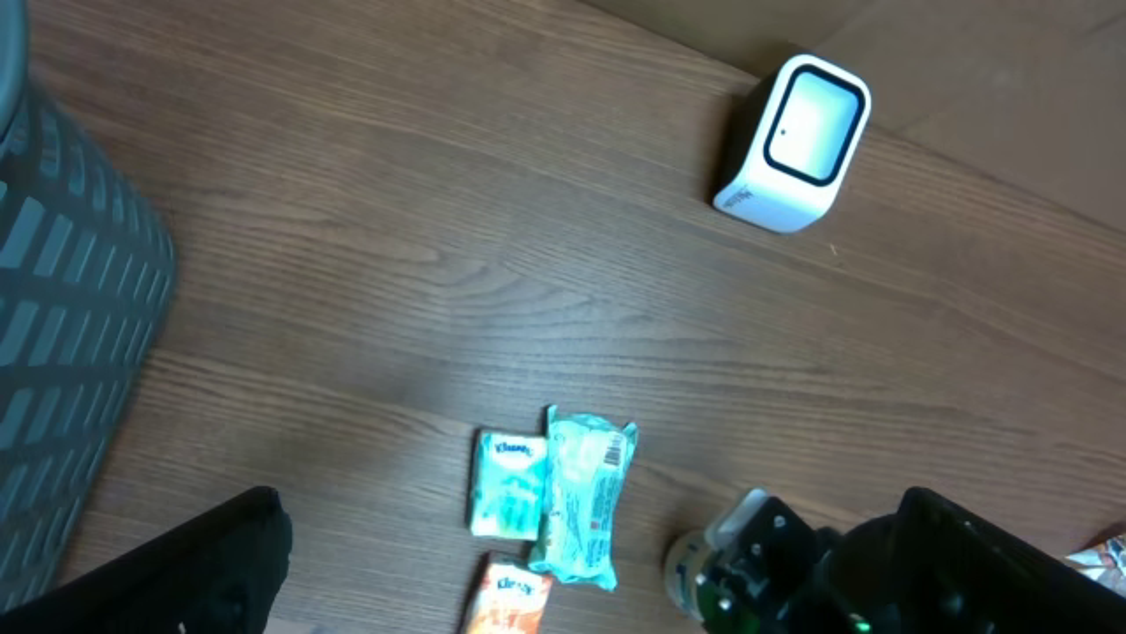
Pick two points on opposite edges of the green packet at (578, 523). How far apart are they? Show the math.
Physical size ≈ 12.4 cm
Opposite edges: (570, 582), (593, 416)
Apparent size = √((593 - 570)² + (582 - 416)²) = 168 px
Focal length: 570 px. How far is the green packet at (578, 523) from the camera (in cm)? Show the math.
Distance = focal length × physical size / apparent size = 570 × 12.4 / 168 = 42.1 cm
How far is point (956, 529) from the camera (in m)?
0.073
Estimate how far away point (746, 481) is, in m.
0.500
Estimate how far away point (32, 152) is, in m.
0.208
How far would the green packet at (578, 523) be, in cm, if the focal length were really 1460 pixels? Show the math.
Distance = focal length × physical size / apparent size = 1460 × 12.4 / 168 = 107.8 cm
